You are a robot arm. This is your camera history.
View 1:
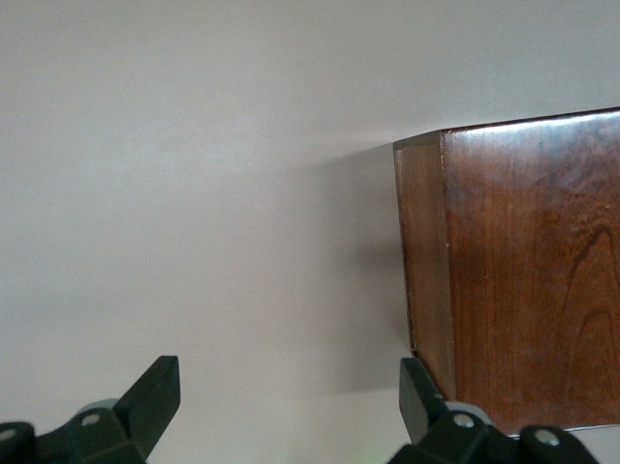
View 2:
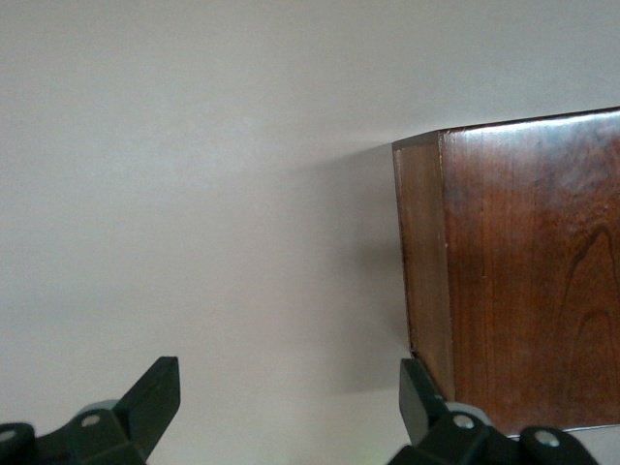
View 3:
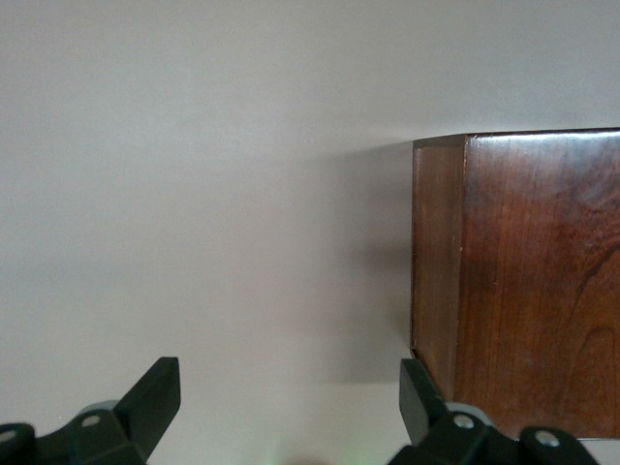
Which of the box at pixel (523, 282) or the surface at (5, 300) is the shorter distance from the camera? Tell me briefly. Closer: the box at pixel (523, 282)
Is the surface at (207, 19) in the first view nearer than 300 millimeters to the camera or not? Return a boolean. False
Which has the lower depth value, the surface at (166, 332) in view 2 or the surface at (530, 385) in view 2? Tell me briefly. The surface at (530, 385) in view 2 is the nearer one.
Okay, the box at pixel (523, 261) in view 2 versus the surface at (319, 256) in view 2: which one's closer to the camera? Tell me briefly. It looks like the box at pixel (523, 261) in view 2 is nearer.
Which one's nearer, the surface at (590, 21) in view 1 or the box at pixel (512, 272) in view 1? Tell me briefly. The box at pixel (512, 272) in view 1, it seems.
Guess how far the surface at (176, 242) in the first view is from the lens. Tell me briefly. The surface at (176, 242) in the first view sits about 599 millimeters away.
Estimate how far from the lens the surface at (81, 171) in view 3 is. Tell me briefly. Its depth is about 592 millimeters.
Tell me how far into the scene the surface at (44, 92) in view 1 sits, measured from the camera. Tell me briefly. Depth: 557 millimeters.
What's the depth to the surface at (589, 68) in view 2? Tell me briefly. Close to 547 millimeters.
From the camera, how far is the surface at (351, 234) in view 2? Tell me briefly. The surface at (351, 234) in view 2 sits about 595 millimeters away.
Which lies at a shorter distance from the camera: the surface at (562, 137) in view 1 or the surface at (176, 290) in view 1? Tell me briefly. Going with the surface at (562, 137) in view 1.
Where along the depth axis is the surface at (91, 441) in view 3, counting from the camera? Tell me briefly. Roughly 95 millimeters from the viewpoint.
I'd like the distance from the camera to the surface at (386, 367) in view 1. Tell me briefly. Its depth is about 636 millimeters.
